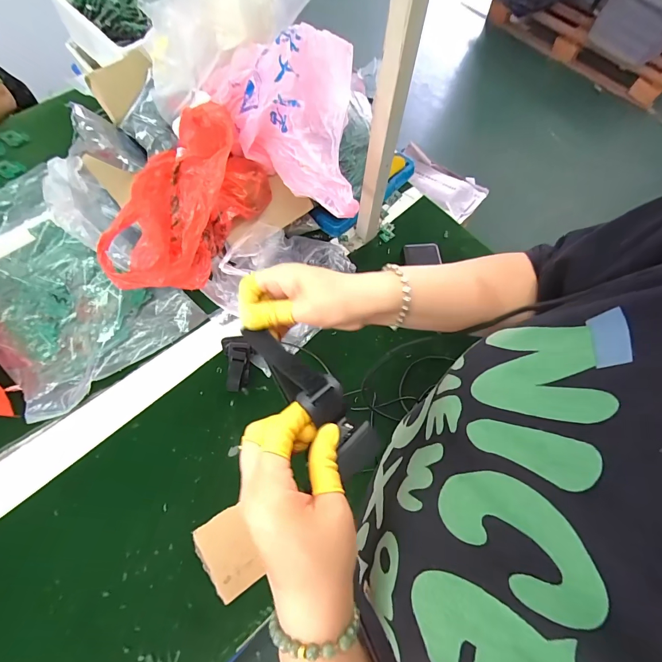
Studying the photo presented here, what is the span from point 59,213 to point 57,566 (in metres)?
0.549

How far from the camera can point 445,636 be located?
0.165 metres

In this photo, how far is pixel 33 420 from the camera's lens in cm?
53.6

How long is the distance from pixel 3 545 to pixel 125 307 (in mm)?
391

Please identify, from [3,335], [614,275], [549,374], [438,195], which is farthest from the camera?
[438,195]

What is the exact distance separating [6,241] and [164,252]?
47.7 centimetres

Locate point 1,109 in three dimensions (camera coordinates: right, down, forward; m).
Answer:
(-0.851, -0.571, 0.903)

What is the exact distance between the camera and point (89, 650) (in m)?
0.460

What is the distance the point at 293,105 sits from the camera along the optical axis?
45.8 cm

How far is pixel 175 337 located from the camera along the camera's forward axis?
2.053 ft

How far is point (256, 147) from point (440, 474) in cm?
54.3

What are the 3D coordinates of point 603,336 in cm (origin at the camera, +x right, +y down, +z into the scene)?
(15.5, 0.3, 19.9)

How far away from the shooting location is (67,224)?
1.990 feet

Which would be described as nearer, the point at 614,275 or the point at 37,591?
the point at 614,275

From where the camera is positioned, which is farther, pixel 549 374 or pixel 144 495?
pixel 144 495

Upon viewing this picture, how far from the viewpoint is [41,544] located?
0.506 meters

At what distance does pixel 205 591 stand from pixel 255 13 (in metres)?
0.846

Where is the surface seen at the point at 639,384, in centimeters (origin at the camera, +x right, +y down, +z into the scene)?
(15.3, 2.6, 17.3)

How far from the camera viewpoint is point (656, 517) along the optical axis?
141 millimetres

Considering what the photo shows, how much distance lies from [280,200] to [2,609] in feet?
2.410

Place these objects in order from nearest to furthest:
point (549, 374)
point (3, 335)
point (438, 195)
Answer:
point (549, 374) < point (3, 335) < point (438, 195)

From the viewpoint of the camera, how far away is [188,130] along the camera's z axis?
555mm

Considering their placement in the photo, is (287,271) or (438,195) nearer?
(287,271)
